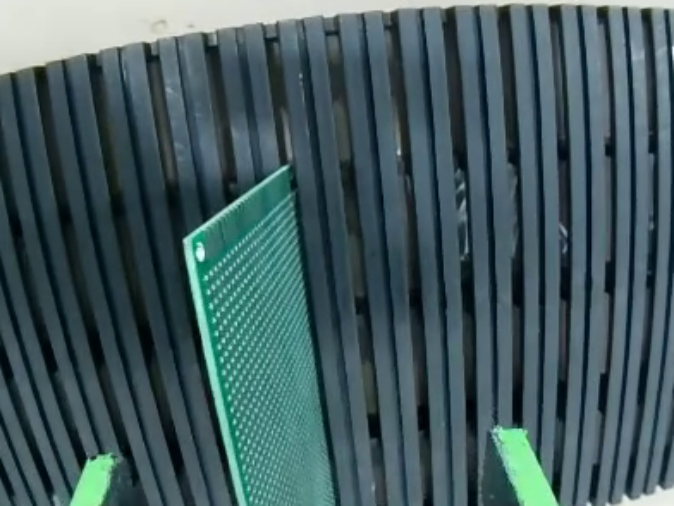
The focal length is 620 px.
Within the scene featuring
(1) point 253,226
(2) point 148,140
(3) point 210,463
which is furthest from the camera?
(3) point 210,463

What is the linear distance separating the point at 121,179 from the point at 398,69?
8.1cm

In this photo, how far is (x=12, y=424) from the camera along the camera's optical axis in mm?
177

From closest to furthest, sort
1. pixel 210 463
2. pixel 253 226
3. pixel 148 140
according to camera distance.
pixel 253 226
pixel 148 140
pixel 210 463

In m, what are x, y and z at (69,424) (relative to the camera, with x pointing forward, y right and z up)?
(0.182, -0.086, -0.054)

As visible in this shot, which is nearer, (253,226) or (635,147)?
(253,226)

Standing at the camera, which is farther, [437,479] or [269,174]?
[437,479]

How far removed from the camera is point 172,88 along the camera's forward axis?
15.8cm

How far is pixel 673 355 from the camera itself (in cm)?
19.4

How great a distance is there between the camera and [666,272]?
0.607 feet

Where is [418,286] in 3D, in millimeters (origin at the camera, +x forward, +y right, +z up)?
(182, 24, -10)

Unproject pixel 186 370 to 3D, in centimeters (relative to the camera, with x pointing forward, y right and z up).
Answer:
(18.0, -4.5, -3.5)

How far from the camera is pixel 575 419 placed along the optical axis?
197 millimetres

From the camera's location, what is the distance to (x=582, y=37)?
16.6 cm

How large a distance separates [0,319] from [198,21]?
0.349 ft

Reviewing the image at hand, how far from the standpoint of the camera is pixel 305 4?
176 millimetres

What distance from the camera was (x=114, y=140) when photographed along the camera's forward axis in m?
0.163

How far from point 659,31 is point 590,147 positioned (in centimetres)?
4.4

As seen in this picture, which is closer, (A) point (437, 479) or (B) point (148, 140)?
(B) point (148, 140)

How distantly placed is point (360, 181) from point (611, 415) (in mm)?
121

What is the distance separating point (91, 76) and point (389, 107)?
3.21 inches

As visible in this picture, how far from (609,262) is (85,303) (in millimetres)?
163

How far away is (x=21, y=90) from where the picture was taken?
0.502 ft
